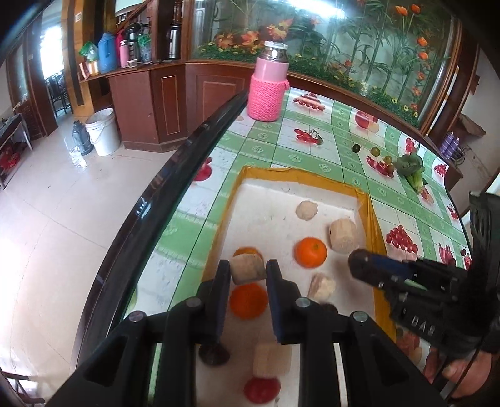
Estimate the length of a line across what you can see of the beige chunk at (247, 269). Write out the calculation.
Real size ≈ 1.9 cm
Edges: (244, 253), (250, 282)
Apparent size = √((250 - 244)² + (282 - 253)²) = 30 px
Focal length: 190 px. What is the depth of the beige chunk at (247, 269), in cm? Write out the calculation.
Depth = focal length · real size / apparent size = 190 · 1.9 / 30 = 12.0 cm
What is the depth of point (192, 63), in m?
0.921
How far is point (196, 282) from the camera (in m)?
0.183
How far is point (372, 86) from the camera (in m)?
0.868
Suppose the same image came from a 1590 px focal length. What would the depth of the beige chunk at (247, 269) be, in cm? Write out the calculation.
Depth = focal length · real size / apparent size = 1590 · 1.9 / 30 = 100.7 cm
